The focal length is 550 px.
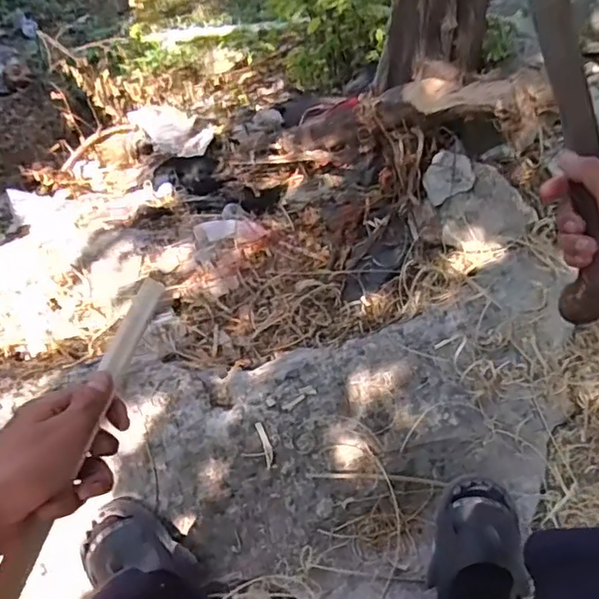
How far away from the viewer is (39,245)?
1.522m

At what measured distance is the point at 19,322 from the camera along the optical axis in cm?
137.7

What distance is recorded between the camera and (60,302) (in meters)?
1.385

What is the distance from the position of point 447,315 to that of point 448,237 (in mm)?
252

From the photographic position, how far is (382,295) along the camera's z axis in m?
1.230

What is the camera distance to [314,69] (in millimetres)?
2428

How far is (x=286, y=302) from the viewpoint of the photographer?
1.270 meters

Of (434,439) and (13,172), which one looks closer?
(434,439)

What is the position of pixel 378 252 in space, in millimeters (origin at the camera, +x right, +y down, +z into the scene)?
(193, -105, 1317)

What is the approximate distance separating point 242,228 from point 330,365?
0.567 metres

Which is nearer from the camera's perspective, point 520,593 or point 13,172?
point 520,593

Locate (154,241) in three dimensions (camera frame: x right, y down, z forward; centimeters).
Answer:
(-37.1, -14.1, 151.4)

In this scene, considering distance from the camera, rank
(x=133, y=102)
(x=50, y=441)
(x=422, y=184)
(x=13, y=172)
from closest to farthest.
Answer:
(x=50, y=441) < (x=422, y=184) < (x=13, y=172) < (x=133, y=102)

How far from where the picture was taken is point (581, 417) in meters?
0.971

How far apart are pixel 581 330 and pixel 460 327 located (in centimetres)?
25.7

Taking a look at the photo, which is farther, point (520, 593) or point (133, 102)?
point (133, 102)

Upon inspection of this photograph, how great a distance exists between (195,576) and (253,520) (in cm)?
12.3

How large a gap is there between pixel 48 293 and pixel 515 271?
1.106m

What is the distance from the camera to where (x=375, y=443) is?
2.991 ft

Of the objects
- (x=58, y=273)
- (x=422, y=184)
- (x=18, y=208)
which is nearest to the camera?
(x=422, y=184)

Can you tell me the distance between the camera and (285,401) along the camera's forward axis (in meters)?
0.951

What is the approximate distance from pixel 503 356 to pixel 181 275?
0.796m

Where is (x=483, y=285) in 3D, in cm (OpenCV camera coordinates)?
(37.6, -2.6, 109.5)
